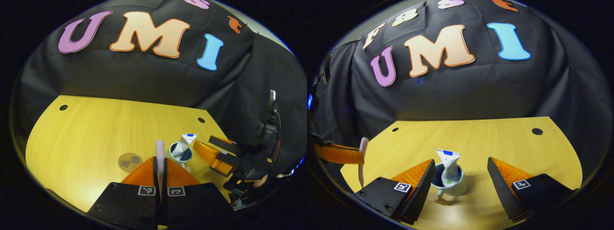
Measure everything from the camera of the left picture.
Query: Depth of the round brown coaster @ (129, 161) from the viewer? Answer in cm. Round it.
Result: I'd say 33 centimeters.
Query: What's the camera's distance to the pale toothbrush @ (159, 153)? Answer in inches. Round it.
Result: Depth: 5 inches.
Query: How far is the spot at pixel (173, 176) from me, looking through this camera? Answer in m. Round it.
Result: That's 0.09 meters.
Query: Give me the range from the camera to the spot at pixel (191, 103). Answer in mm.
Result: The camera is 752 millimeters from the spot at pixel (191, 103).
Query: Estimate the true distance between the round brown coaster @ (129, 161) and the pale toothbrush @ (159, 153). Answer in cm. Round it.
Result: About 26 centimeters, straight-line.
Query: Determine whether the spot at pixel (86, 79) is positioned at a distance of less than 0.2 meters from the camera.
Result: Nope.
